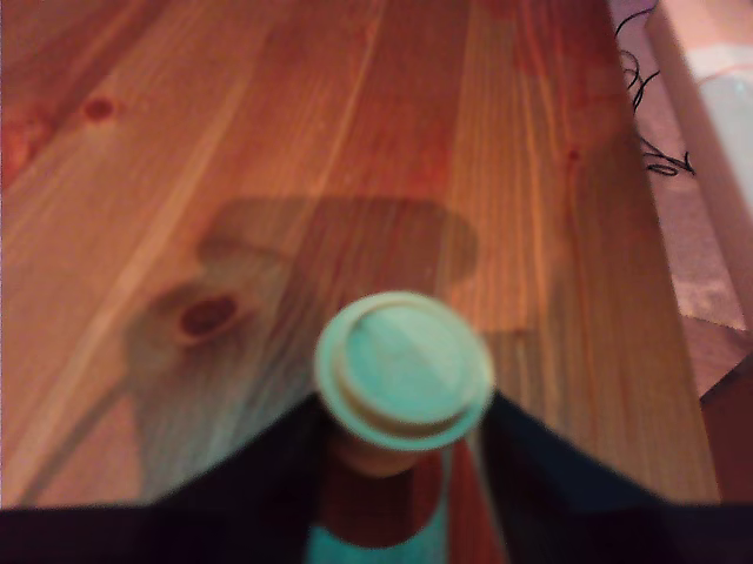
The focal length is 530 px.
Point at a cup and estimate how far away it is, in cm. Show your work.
Position in the image: (404, 370)
Endpoints: (385, 293), (423, 453)
Size in the image = sqrt((423 - 385)^2 + (453 - 293)^2) = 164 px
True size: about 3.3 cm
Distance = focal length * true size / size in the image = 530 * 3.3 / 164 = 10.7 cm
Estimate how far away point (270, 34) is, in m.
0.248
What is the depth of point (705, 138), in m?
0.255
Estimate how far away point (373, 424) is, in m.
0.099
